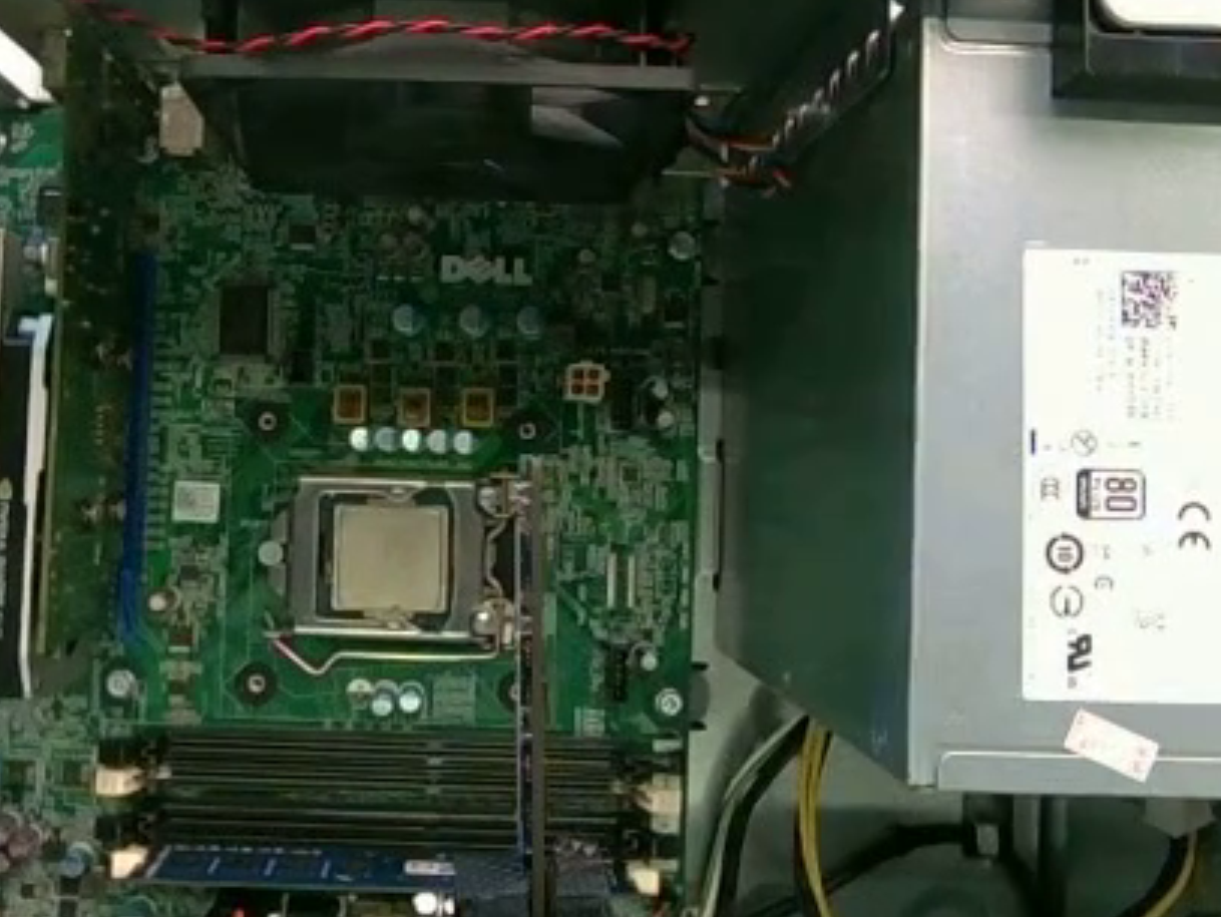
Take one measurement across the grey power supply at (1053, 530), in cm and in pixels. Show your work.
True span ≈ 12.0 cm
Opposite edges: (1049, 791), (1061, 100)
Span in the image = √((1061 - 1049)² + (791 - 100)²) = 691 px
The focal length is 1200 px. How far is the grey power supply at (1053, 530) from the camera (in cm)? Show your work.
Distance from the camera = focal length · true span / span in the image = 1200 · 12.0 / 691 = 20.8 cm
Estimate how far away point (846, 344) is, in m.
0.243
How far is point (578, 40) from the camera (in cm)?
20.6
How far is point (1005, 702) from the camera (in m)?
0.202
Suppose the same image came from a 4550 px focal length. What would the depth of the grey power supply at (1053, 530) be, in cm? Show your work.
Distance from the camera = focal length · true span / span in the image = 4550 · 12.0 / 691 = 79.0 cm
